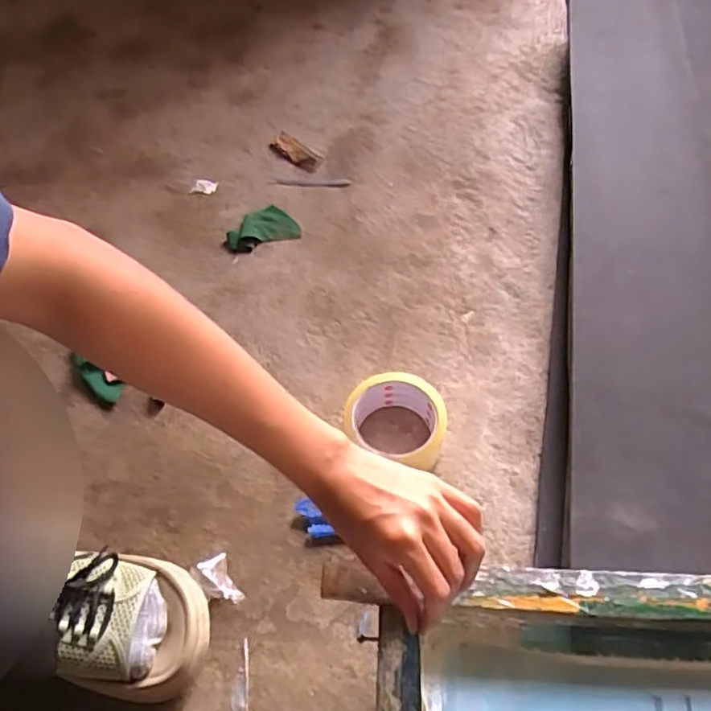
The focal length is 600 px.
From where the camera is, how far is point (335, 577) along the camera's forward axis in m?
0.422

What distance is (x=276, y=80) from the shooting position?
3.048ft

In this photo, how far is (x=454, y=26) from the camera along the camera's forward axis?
1.000 m

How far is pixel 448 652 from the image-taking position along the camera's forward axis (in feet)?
1.430

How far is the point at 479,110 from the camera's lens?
86.1cm

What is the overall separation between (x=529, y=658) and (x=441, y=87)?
0.778m

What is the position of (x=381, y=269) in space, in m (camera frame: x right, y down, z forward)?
(0.032, -0.104, 0.719)

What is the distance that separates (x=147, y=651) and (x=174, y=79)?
32.75 inches

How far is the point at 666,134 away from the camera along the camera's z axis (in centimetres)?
72.8

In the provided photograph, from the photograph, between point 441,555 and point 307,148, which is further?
point 307,148

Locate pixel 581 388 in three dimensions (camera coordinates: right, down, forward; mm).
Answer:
(206, 30, 543)

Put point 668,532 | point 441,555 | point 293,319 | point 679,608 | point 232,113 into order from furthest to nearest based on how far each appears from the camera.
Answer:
point 232,113 → point 293,319 → point 668,532 → point 679,608 → point 441,555

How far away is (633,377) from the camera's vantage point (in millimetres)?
552

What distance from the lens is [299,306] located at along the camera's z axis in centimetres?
69.3

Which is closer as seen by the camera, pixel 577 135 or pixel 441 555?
pixel 441 555

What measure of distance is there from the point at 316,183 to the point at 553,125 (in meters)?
0.342

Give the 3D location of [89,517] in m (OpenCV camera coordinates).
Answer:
(-0.254, 0.155, 0.569)

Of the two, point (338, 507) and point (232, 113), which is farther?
point (232, 113)

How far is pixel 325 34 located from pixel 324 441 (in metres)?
0.854

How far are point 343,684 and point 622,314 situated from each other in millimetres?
426

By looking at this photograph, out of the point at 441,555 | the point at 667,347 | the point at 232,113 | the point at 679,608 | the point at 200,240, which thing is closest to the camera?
the point at 441,555

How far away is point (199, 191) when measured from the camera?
81.1cm

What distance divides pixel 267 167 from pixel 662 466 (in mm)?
615
